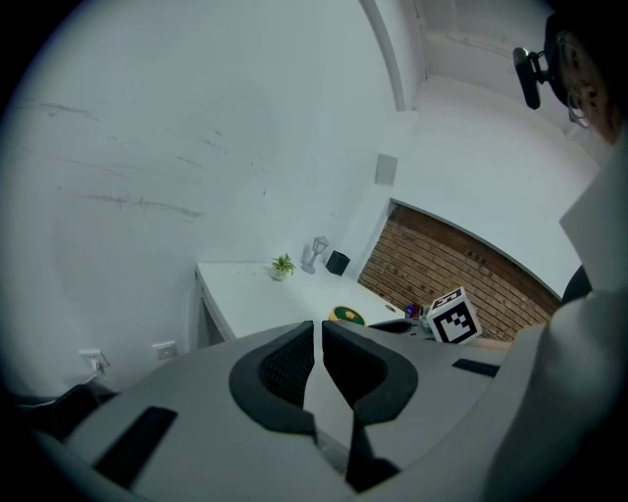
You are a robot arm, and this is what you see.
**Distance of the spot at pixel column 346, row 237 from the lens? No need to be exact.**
1112mm.

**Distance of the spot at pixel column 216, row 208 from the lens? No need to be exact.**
346mm.

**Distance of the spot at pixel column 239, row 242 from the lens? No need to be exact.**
450mm.

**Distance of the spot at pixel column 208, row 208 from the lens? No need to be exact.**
329mm.

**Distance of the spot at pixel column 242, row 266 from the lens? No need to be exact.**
477mm.

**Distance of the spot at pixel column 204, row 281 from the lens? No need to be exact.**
318mm.

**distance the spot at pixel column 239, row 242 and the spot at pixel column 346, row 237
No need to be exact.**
824mm.

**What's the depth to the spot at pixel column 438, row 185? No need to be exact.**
849mm.

